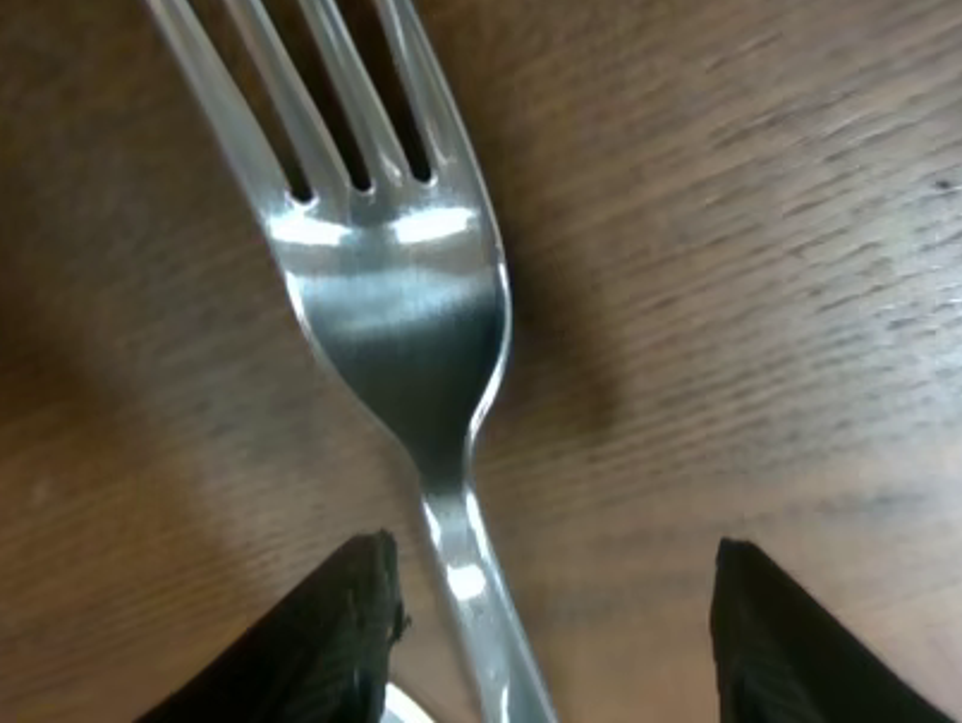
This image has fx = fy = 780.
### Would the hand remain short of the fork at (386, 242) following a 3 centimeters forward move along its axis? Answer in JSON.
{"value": false}

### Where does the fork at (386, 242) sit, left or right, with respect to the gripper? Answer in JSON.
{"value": "left"}

